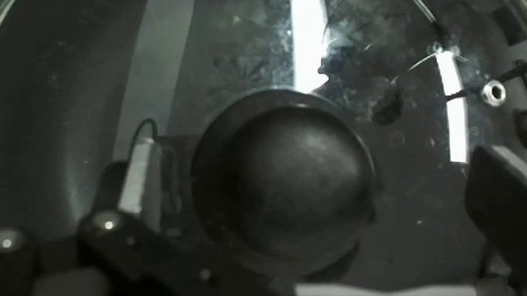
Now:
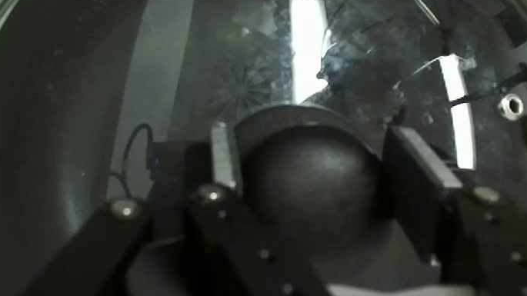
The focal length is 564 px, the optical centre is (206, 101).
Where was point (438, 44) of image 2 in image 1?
[433, 40]
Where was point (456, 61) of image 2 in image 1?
[452, 58]
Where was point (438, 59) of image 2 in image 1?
[435, 55]
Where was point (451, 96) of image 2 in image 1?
[447, 91]
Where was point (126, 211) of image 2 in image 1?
on the gripper
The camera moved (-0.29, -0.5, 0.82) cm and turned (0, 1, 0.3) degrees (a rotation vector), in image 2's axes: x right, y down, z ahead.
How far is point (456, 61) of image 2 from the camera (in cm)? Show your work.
Match in image 1: (452, 58)
Lens distortion: small
Corrected for the turn = (452, 58) rotated by (0, -1, -0.3) degrees = (440, 57)
Parallax in x = 440 − 456 = -16 px
Pixels from centre = 440 − 206 = 234 px
Depth = (focal length × move right − pixels from centre × move ahead) ÷ parallax = (564 × (-0.29) − 234 × 0.82) ÷ (-16) = (-163.56 − 191.88) ÷ (-16) = -355.44 ÷ (-16) = 22.2 cm
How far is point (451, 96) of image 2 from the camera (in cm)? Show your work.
Match in image 1: (447, 91)
Lens distortion: small
Corrected for the turn = (447, 91) rotated by (0, -1, -0.3) degrees = (435, 90)
Parallax in x = 435 − 451 = -16 px
Pixels from centre = 435 − 206 = 229 px
Depth = (focal length × move right − pixels from centre × move ahead) ÷ parallax = (564 × (-0.29) − 229 × 0.82) ÷ (-16) = (-163.56 − 187.78) ÷ (-16) = -351.34 ÷ (-16) = 22.0 cm
